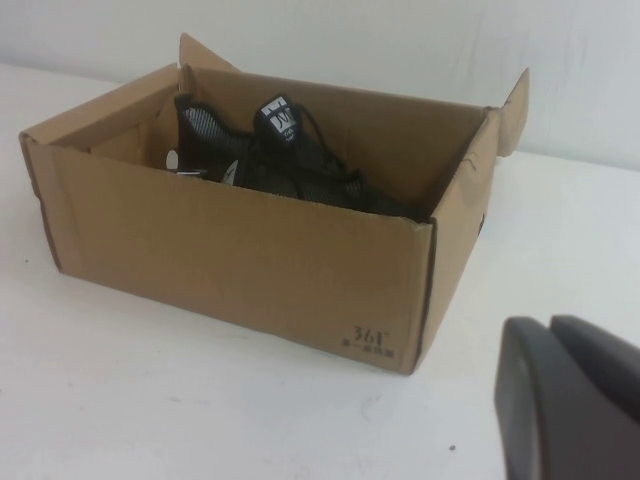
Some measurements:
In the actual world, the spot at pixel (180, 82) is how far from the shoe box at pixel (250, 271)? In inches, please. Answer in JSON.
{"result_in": 10.8}
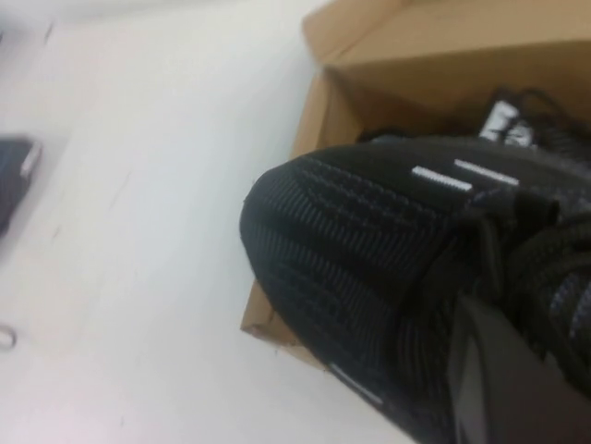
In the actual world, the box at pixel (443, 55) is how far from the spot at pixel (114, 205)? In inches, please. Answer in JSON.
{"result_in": 17.2}
